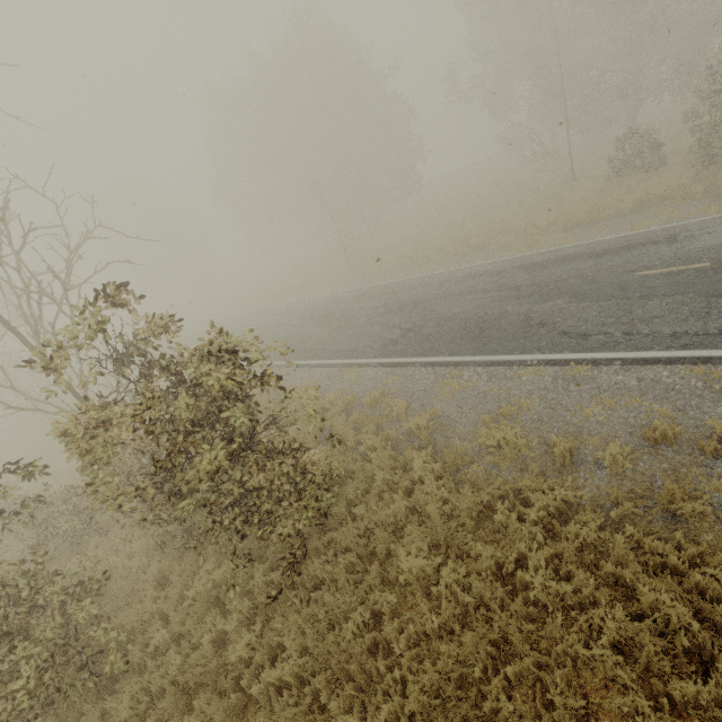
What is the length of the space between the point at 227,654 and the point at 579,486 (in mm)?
6351

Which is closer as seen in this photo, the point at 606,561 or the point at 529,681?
the point at 529,681

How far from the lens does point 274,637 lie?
5.61m

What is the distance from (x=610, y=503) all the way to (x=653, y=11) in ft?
77.6

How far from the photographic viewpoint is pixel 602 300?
9.48 metres

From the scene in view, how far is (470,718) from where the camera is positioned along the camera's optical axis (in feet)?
13.2

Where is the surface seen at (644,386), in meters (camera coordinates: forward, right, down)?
(7.01, 5.51, 0.49)

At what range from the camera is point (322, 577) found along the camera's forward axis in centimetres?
636

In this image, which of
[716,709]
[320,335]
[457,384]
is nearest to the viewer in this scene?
[716,709]

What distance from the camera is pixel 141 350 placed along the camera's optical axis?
18.1 feet

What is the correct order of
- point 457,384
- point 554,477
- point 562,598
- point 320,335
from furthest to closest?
point 320,335 > point 457,384 > point 554,477 > point 562,598

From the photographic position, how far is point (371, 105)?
28.7 metres

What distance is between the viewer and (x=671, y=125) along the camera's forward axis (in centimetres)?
2053

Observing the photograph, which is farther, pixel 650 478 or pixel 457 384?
pixel 457 384

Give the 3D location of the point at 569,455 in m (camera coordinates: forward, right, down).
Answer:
(6.15, 3.55, 1.61)

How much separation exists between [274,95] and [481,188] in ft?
59.5

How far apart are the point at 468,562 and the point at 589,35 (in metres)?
30.8

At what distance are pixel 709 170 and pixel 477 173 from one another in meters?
27.9

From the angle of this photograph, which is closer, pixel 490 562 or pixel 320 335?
pixel 490 562

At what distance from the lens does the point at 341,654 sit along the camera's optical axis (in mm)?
4895
